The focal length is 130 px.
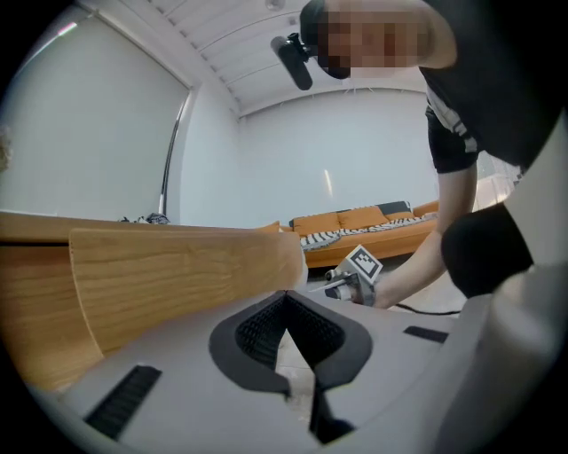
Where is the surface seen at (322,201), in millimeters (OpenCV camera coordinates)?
(495, -311, 1670)

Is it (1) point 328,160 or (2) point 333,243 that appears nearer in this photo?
(2) point 333,243

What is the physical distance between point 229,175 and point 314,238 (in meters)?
1.384

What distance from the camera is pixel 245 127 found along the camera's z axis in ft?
6.584

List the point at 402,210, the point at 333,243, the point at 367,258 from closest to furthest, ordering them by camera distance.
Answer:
the point at 367,258
the point at 333,243
the point at 402,210

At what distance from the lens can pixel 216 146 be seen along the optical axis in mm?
1437

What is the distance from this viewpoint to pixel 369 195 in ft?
5.041

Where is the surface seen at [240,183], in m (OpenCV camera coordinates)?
(-0.652, -0.648, 1.920)

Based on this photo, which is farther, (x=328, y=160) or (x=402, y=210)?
(x=328, y=160)

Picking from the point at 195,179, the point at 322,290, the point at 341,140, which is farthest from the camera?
the point at 341,140

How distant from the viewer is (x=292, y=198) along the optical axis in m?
1.762

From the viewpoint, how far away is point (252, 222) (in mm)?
1863

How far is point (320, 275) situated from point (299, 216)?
2.890 feet

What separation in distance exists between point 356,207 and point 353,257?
157.4 cm

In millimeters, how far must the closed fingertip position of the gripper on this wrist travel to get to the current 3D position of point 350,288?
152

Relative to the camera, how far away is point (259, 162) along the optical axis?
74.72 inches

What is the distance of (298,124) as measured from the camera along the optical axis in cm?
180.4

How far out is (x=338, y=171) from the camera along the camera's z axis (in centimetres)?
164.8

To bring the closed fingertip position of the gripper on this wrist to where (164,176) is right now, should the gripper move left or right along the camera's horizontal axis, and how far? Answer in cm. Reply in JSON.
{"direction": "left", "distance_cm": 112.8}

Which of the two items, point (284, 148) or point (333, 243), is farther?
point (284, 148)

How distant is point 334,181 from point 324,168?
22.0 centimetres

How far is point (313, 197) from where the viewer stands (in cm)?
170.0

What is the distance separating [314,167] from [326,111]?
1.083 meters

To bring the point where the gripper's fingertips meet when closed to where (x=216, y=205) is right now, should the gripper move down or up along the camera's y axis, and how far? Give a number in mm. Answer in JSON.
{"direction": "up", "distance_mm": 278}

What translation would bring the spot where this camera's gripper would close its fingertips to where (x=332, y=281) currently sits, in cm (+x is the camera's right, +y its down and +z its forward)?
(8.9, 5.9, 13.9)

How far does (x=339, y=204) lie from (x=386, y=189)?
0.694 m

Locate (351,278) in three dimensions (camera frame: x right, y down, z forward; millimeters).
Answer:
(116, 92, 210)
